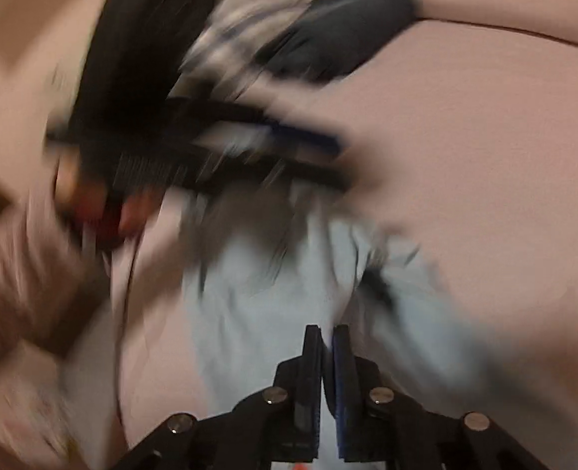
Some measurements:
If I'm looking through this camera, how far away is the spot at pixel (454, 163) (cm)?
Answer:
18.6 cm.
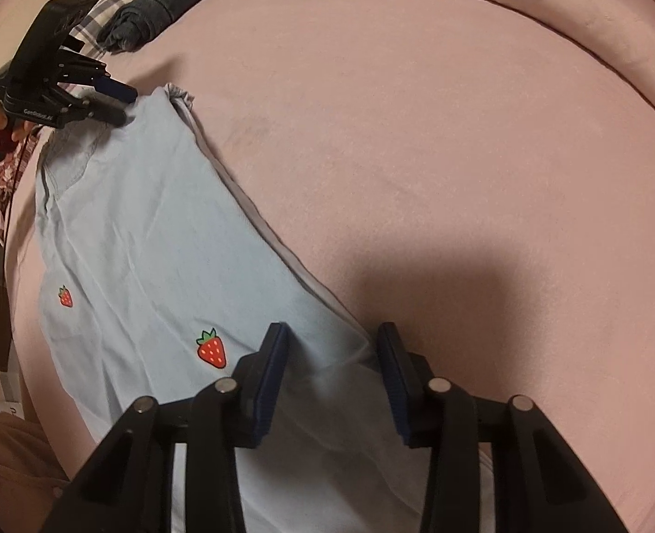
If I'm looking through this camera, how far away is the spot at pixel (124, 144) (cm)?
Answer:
17.6 cm.
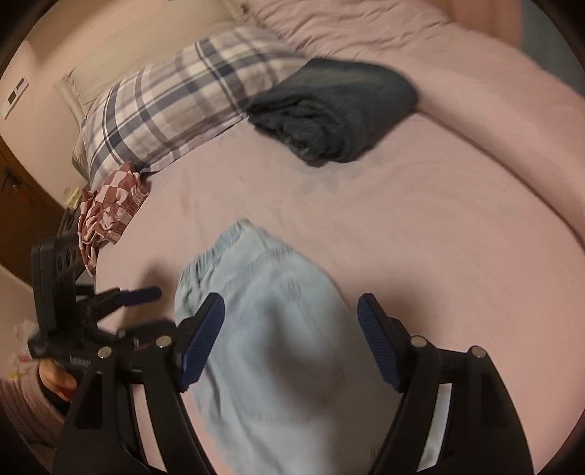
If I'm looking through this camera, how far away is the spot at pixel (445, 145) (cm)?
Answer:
24.5 cm.
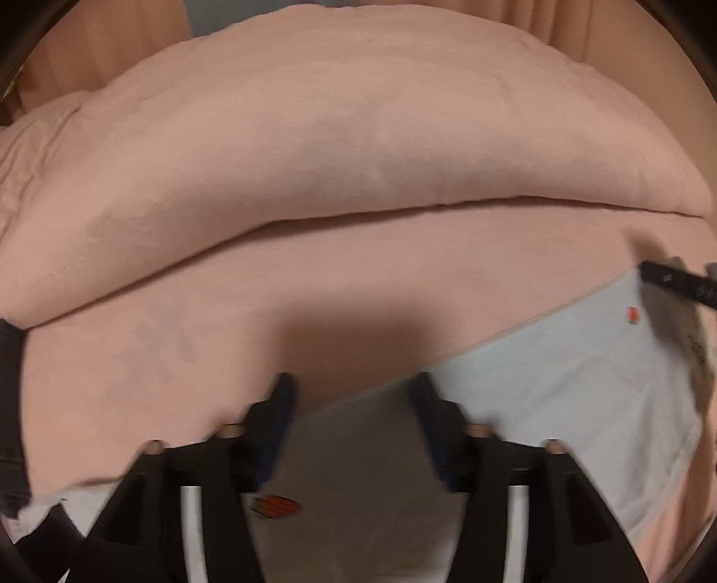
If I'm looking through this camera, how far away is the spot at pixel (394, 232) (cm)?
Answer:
16.6 cm.
